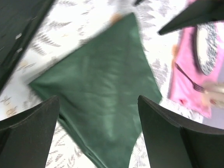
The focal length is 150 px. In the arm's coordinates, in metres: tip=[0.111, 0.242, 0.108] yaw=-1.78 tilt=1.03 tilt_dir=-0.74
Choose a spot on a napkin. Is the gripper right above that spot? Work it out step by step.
Napkin: at (100, 97)
Where the gripper would land: (56, 90)
Offset right in the image ≈ 0.081 m
Offset up in the image ≈ -0.017 m
Image right, in the arm's axes = (cos(yaw), sin(yaw)) = (cos(-1.78), sin(-1.78)) = (-0.208, -0.978)
Image up, in the arm's axes = (-sin(yaw), cos(yaw)) = (0.978, -0.208)
Move = offset right × image right + offset up × image up = 0.081 × (-0.208, -0.978) + (-0.017) × (0.978, -0.208) = (-0.033, -0.076) m
Target = tip + move = (0.111, 0.242) + (-0.033, -0.076) = (0.078, 0.166) m
Length of the move = √((-0.033)² + (-0.076)²) = 0.083 m
Lined up (within 0.02 m)? 0.083 ≥ 0.02, so no
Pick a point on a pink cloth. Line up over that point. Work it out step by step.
Pink cloth: at (185, 89)
Where the gripper would land: (56, 90)
Offset right in the image ≈ 0.412 m
Offset up in the image ≈ -0.024 m
Image right, in the arm's axes = (cos(yaw), sin(yaw)) = (cos(-1.78), sin(-1.78)) = (-0.208, -0.978)
Image up, in the arm's axes = (-sin(yaw), cos(yaw)) = (0.978, -0.208)
Move = offset right × image right + offset up × image up = 0.412 × (-0.208, -0.978) + (-0.024) × (0.978, -0.208) = (-0.109, -0.398) m
Target = tip + move = (0.111, 0.242) + (-0.109, -0.398) = (0.002, -0.156) m
Length of the move = √((-0.109)² + (-0.398)²) = 0.413 m
Lined up already (within 0.02 m)? 0.413 ≥ 0.02, so no
